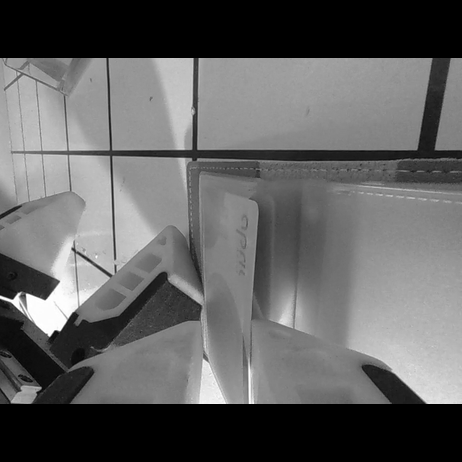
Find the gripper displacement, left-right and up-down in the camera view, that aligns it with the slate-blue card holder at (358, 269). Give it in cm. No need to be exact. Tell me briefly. Just 4 cm to the right and 2 cm up.
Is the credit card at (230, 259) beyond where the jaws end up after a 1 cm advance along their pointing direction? yes
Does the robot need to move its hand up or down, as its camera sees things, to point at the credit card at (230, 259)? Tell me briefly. Looks like up.
